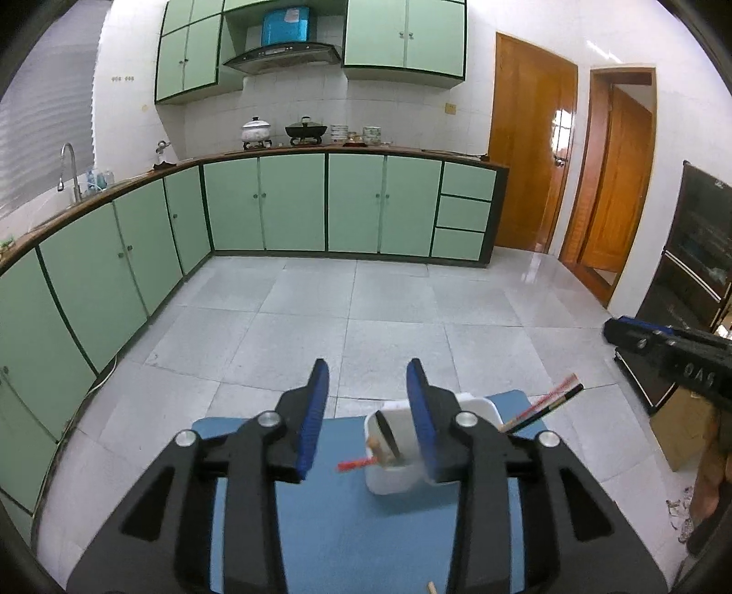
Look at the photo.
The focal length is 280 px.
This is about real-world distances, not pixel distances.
how far pixel (x=158, y=354) from pixel (x=199, y=429)
Use a full sentence.
The Euclidean distance from pixel (x=158, y=354) to pixel (x=199, y=429) measures 3.5 feet.
need distance pixel (x=180, y=282) to pixel (x=416, y=283)
Use a full sentence.
Pixel (x=180, y=282) and pixel (x=416, y=283) sit about 5.3 feet from each other.
how far is pixel (x=600, y=354) from pixel (x=424, y=184) in real life
Use a full sentence.
distance from pixel (x=424, y=184) to pixel (x=600, y=354) is roughly 5.1 feet
Say the depth of pixel (x=573, y=159). Use a full sentence.
Seen from the camera, pixel (x=573, y=159) lies at a depth of 6.1 feet.
Tell me if pixel (x=158, y=354) is nearer to the camera than 6 feet. Write 1 for yes and 0 for no.
1
Quick one: how much further out is pixel (x=180, y=282) than pixel (x=600, y=354)? Use a full sentence.
Pixel (x=180, y=282) is farther from the camera than pixel (x=600, y=354) by 1.3 feet.
Could you check which is nearer to the camera, pixel (x=416, y=283) or pixel (x=199, y=429)? Use a full sentence.
Weighing pixel (x=416, y=283) against pixel (x=199, y=429) for camera distance, the nearer is pixel (x=199, y=429).
